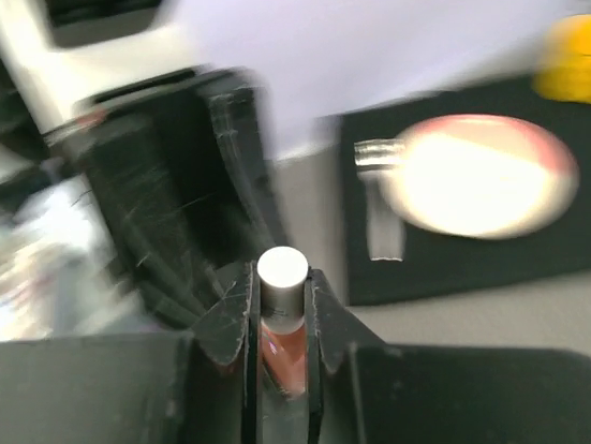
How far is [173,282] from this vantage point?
0.515 feet

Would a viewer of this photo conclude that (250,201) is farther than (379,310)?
No

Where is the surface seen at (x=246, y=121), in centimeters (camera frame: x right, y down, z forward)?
(-2.0, -4.1, 17.3)

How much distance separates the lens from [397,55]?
2.377ft

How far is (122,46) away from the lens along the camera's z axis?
0.506ft

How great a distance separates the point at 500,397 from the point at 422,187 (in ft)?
1.906

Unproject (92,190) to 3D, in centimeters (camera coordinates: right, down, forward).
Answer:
(-6.9, -1.1, 14.3)

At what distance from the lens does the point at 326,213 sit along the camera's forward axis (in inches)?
24.44

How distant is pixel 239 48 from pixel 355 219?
302mm

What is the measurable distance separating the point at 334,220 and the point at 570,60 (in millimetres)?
376

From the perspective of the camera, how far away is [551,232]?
0.503 meters

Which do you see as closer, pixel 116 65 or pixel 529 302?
pixel 116 65

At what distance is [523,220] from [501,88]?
246mm

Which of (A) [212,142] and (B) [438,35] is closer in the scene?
(A) [212,142]

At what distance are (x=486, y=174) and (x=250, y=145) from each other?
0.481 metres

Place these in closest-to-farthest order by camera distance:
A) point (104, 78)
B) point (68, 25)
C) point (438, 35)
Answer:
point (68, 25)
point (104, 78)
point (438, 35)

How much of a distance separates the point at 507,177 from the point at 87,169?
21.41 inches

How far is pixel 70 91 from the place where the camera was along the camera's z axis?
146 millimetres

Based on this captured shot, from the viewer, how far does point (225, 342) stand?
0.263 feet

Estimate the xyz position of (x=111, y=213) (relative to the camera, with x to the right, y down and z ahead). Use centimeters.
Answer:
(-6.5, -0.3, 14.7)

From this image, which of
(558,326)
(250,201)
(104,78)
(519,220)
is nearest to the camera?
(104,78)

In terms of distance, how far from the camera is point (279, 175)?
69.6cm

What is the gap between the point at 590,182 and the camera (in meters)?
0.522
